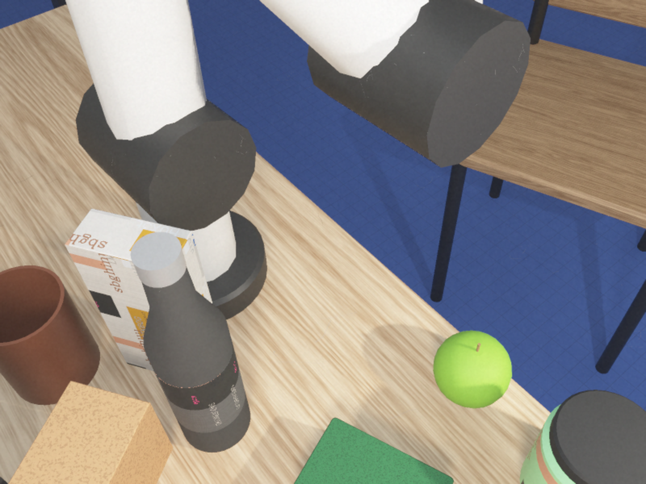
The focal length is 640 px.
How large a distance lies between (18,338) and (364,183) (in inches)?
48.77

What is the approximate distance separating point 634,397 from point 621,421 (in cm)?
99.6

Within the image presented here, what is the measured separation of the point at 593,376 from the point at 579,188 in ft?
1.60

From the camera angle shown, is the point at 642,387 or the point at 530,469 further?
the point at 642,387

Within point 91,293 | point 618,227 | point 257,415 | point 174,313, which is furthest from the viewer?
point 618,227

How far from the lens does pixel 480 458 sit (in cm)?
53.0

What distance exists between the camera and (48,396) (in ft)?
1.85

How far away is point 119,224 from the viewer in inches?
18.76

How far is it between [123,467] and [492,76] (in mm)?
370

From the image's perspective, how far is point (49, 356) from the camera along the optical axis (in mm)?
528

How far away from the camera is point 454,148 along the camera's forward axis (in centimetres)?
42.6

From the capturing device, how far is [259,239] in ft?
2.13

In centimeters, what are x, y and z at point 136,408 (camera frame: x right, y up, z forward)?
(-13.8, -12.4, 47.7)

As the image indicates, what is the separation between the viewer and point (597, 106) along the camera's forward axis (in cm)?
120.2

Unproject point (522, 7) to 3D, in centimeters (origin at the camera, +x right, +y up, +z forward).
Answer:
(71.6, 84.0, 229.7)

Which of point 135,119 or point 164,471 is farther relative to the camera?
point 164,471

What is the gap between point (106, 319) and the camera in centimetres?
53.9

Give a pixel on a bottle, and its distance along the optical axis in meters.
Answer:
(190, 348), 0.428 meters
